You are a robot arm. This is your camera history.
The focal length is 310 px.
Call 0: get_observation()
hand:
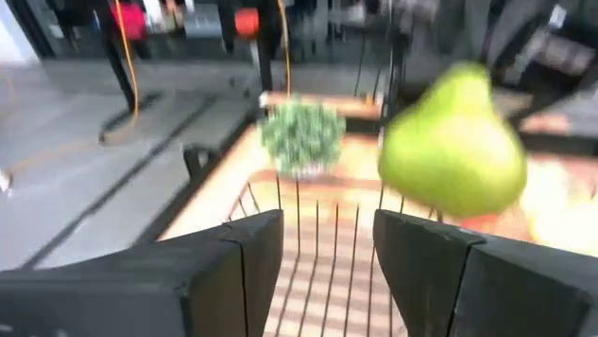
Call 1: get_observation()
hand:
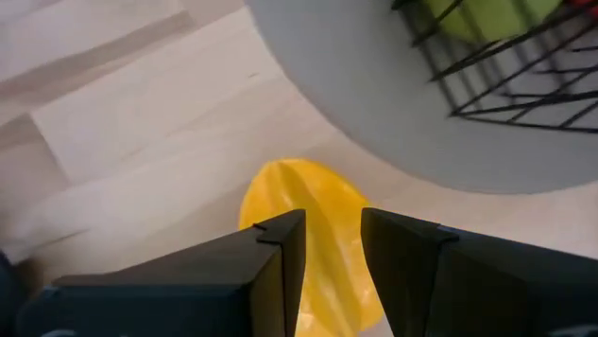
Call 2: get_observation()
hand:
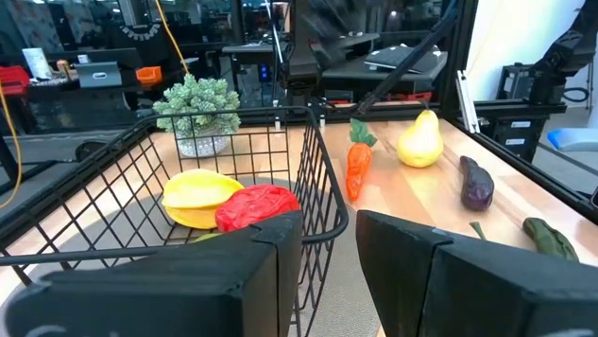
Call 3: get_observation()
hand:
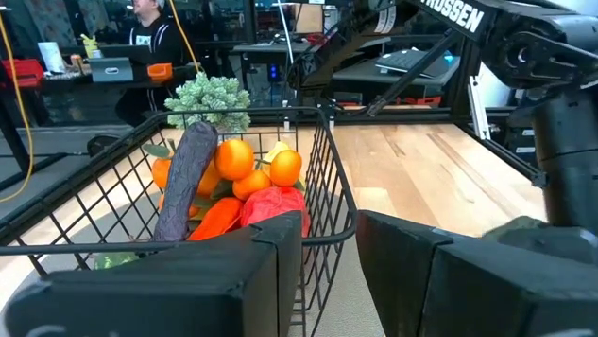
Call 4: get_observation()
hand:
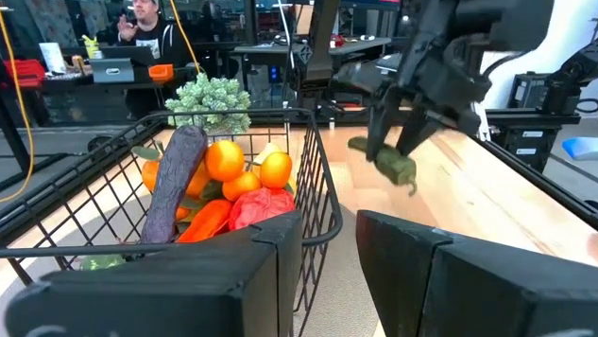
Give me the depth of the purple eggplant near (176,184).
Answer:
27.7 cm
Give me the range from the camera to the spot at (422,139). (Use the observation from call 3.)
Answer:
62.6 cm
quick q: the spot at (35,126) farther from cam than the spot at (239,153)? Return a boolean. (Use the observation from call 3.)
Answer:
true
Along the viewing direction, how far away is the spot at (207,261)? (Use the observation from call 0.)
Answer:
4.9 cm
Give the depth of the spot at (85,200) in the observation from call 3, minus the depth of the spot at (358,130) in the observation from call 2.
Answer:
-9.1 cm
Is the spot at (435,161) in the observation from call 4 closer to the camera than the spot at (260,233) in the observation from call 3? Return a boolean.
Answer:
false
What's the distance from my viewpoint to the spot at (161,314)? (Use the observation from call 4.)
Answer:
3.7 cm
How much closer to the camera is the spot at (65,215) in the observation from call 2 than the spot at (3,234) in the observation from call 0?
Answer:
139.0 cm
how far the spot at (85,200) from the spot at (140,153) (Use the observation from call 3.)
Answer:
17.0 cm
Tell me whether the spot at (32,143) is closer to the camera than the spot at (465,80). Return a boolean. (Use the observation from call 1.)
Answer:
true
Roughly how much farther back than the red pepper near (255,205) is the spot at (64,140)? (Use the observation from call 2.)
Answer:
336.0 cm
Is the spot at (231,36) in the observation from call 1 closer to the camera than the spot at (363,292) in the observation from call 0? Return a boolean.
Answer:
true
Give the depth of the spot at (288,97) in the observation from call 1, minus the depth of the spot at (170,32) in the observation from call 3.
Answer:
-199.7 cm
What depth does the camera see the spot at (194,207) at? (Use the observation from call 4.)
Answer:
33.4 cm
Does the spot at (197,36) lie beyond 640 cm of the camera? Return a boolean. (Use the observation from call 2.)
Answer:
false
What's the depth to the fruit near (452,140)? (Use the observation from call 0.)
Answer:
15.1 cm
